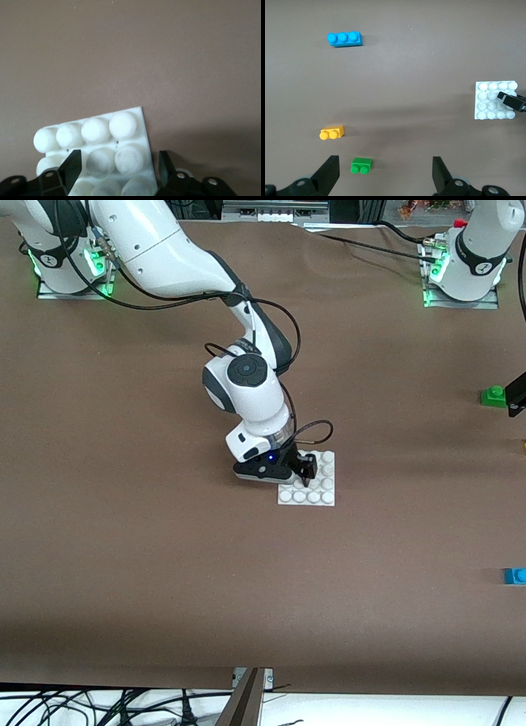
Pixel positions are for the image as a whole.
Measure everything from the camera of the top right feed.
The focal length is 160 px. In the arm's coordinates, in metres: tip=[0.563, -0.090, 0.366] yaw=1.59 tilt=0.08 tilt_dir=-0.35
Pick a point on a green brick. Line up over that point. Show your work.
Green brick: pixel (361, 165)
Spot straight below the gripper: (397, 99)
Error right in the picture ≈ -0.120 m
Error up in the picture ≈ -0.214 m
Picture right, in the arm's axes = (cos(yaw), sin(yaw)) = (cos(1.59), sin(1.59)) = (-0.019, 1.000)
Picture up, in the arm's axes = (-sin(yaw), cos(yaw)) = (-1.000, -0.019)
Move = error right × picture right + error up × picture up = -0.120 × (-0.019, 1.000) + (-0.214) × (-1.000, -0.019) = (0.216, -0.116) m
Target = tip + move = (0.563, -0.090) + (0.216, -0.116) = (0.779, -0.206) m
Length of the move = √(0.216² + (-0.116)²) = 0.245 m
Lined up before moving (within 0.02 m)? 0.245 ≥ 0.02, so no
